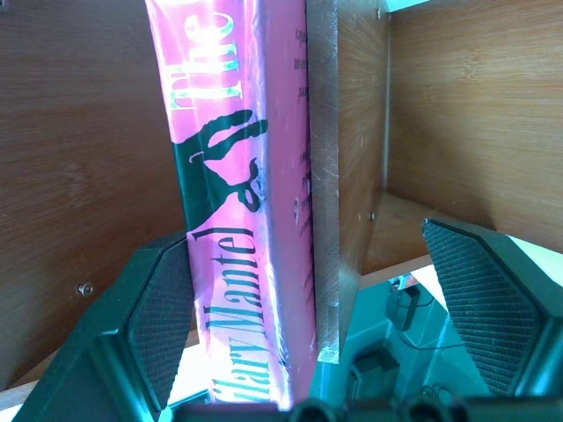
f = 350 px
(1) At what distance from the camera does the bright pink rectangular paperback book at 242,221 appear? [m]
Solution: 0.081
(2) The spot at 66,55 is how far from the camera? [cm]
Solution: 16.7
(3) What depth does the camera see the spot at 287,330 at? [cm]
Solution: 9.3
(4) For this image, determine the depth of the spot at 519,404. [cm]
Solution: 5.0
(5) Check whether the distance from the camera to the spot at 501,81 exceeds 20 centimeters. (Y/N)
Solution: Y.
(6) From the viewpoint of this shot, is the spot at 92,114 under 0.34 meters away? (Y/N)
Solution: Y.
